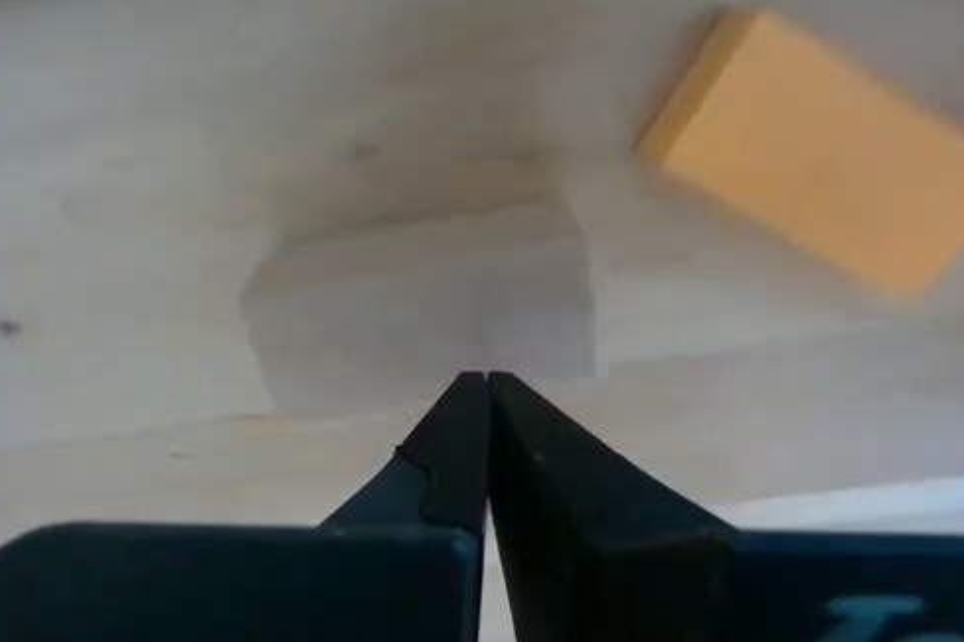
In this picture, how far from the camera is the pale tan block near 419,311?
14.7 centimetres
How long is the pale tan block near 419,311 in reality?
7.9 centimetres
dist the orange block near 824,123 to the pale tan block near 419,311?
8.8 centimetres
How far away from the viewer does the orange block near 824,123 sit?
11.7 centimetres
